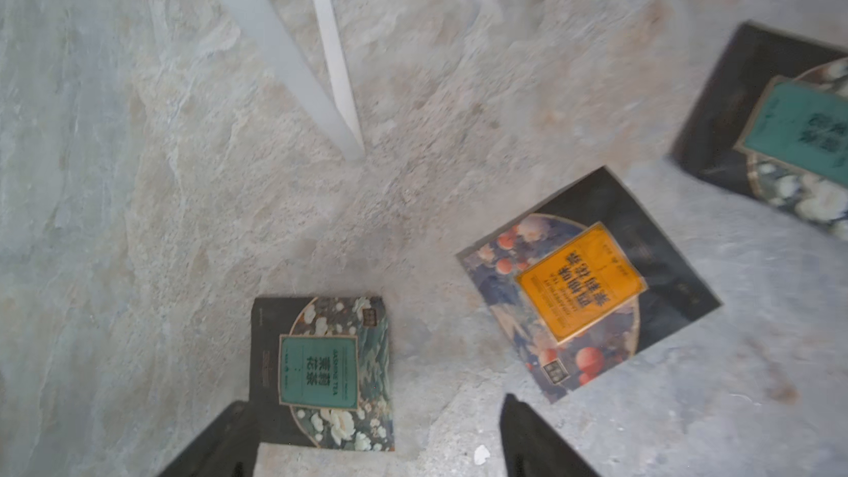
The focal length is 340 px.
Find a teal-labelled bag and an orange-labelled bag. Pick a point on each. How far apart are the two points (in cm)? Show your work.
Teal-labelled bag: pixel (324, 371), depth: about 19.4 cm
Orange-labelled bag: pixel (584, 284), depth: about 17.1 cm
Gap across the image: about 14.3 cm
Depth gap = 19.4 - 17.1 = 2.3 cm
Distance = sqrt(gap across the image^2 + depth gap^2) = sqrt(14.3^2 + 2.3^2) = 14.5 cm
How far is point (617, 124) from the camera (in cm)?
17.7
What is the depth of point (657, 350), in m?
0.162
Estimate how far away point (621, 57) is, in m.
0.180
